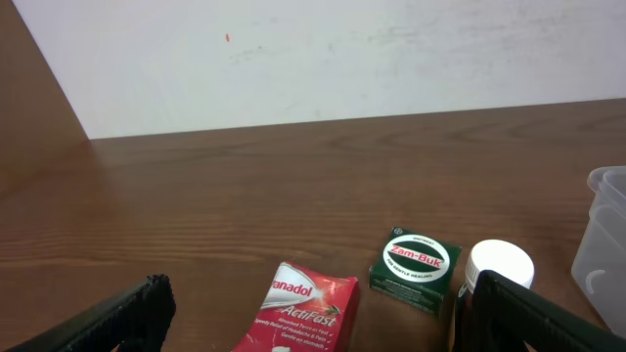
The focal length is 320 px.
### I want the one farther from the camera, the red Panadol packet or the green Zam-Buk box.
The green Zam-Buk box

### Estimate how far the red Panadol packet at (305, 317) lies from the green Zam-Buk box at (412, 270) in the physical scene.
3.9in

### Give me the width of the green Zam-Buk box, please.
2.4in

